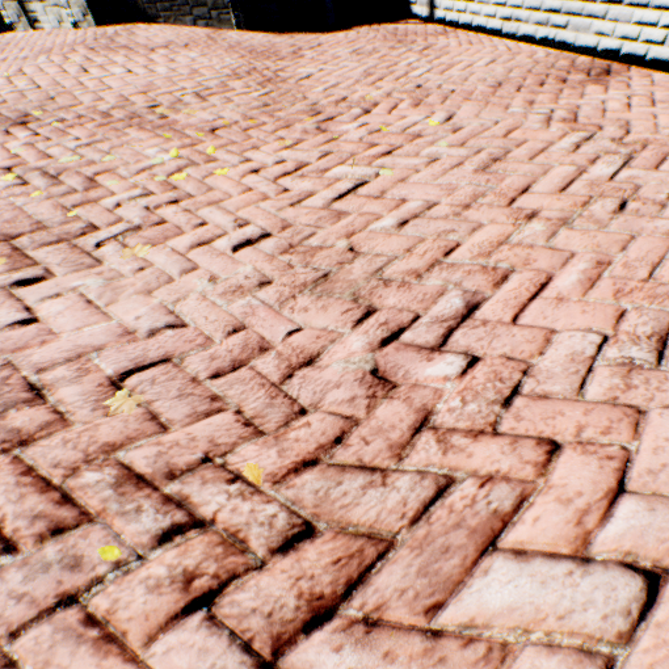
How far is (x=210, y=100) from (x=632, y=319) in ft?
12.5

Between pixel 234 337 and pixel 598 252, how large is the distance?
1.71 meters

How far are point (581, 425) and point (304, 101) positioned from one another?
360 cm

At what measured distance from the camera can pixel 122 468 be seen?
1310 mm

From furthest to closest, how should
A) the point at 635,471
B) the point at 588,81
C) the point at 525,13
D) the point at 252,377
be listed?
the point at 525,13, the point at 588,81, the point at 252,377, the point at 635,471

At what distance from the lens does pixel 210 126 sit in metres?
3.47

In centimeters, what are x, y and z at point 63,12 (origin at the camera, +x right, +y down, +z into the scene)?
(-380, -451, 650)

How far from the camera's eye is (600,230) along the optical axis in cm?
208

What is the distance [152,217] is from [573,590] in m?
2.52

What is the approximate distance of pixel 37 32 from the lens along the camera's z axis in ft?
22.4

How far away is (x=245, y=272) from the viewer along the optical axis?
80.0 inches

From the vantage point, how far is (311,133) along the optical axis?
3.29 m

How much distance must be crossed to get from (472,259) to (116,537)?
177 centimetres

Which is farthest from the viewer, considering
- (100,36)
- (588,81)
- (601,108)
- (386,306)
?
(100,36)

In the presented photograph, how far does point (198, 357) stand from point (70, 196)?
68.0 inches

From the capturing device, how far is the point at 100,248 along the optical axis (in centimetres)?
223

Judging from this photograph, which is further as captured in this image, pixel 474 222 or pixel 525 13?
pixel 525 13

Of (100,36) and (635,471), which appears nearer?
(635,471)

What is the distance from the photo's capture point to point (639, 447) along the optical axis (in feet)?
3.98

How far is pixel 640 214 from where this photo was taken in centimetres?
215

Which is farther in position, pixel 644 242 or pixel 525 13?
pixel 525 13

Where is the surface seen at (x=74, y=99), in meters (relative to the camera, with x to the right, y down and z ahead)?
(-2.31, -2.08, 4.05)

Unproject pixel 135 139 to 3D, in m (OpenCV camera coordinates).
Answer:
(-1.46, -1.42, 3.31)
